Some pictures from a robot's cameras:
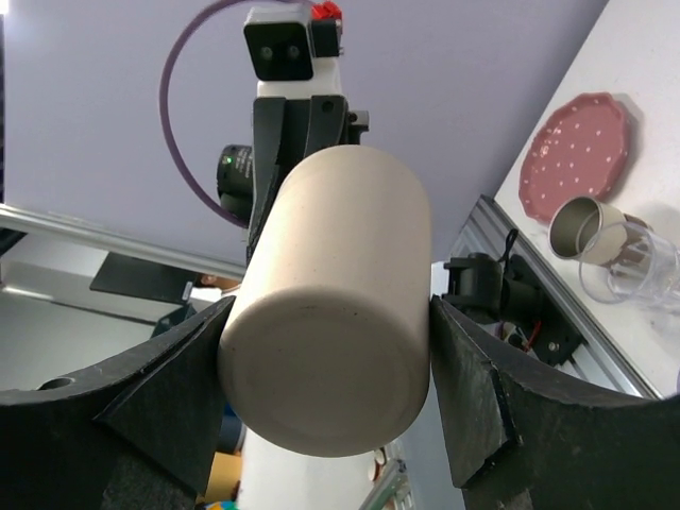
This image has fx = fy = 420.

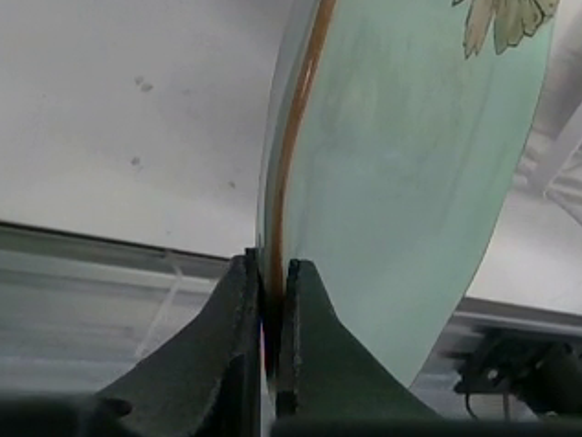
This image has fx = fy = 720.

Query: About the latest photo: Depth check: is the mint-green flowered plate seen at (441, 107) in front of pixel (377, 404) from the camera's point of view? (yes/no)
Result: No
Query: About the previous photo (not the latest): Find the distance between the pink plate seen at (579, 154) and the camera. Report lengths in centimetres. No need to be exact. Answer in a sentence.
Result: From where the picture was taken, the pink plate seen at (579, 154) is about 60 centimeters away.
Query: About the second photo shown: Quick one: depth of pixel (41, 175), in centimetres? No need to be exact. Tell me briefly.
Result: The distance from the camera to pixel (41, 175) is 32 centimeters.
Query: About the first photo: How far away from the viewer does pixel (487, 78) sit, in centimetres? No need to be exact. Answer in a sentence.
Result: Relative to the camera, pixel (487, 78) sits at a depth of 72 centimeters.
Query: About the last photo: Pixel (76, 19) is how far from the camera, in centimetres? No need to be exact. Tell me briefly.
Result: From the lens, pixel (76, 19) is about 28 centimeters away.
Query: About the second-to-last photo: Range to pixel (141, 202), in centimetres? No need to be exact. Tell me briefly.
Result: Pixel (141, 202) appears at a camera distance of 78 centimeters.
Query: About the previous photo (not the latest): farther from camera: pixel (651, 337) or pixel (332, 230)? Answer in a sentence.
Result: Between pixel (651, 337) and pixel (332, 230), the more distant from the lens is pixel (651, 337).
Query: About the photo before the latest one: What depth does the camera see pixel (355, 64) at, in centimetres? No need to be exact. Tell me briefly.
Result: The camera is separated from pixel (355, 64) by 70 centimeters.
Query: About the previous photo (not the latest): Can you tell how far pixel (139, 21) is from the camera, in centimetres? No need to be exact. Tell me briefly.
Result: The depth of pixel (139, 21) is 63 centimeters.
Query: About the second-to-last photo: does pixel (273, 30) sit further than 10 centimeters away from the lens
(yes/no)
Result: Yes
